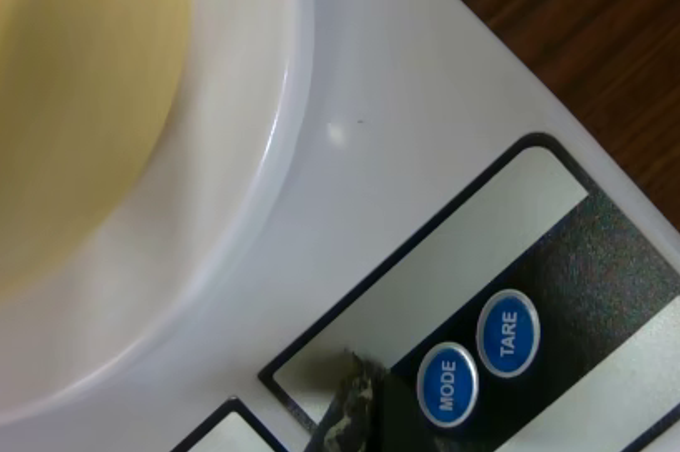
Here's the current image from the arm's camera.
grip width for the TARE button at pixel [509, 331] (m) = 0.011
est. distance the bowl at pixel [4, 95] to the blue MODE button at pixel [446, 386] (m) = 0.090
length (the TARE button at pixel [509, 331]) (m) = 0.016
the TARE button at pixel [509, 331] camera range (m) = 0.096
